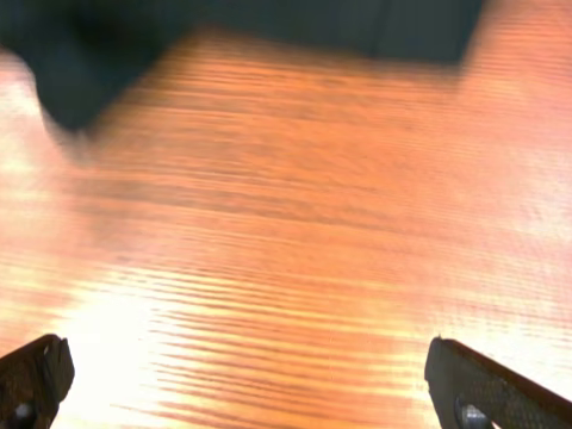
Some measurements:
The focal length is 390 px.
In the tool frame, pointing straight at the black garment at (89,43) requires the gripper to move up.
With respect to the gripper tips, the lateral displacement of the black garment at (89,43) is 4.2 in to the left.
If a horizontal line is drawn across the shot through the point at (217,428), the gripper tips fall above it.
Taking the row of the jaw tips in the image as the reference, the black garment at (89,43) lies above it.
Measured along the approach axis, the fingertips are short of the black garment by 8.0 in.
